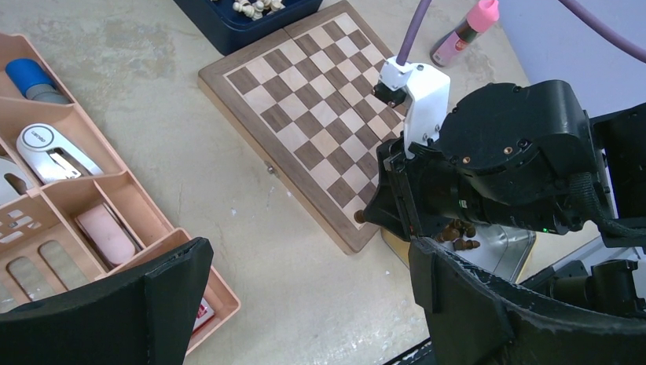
Operator: how far away is point (x=302, y=113) from the camera in this shot
Use cm. Number only.
Robot: 43.8
Operator: Which one is more in the foreground, point (x=125, y=57) or point (x=56, y=128)?
Robot: point (x=56, y=128)
Operator: How big is the depth gap between point (x=288, y=271) and point (x=35, y=140) (cm)? Number only.
Robot: 10.2
Operator: For this image, determine the depth of point (x=269, y=220). Use cm. Number only.
Robot: 40.2
Operator: Tell me the distance from the camera to point (x=184, y=132). Use cm. Number only.
Robot: 39.5
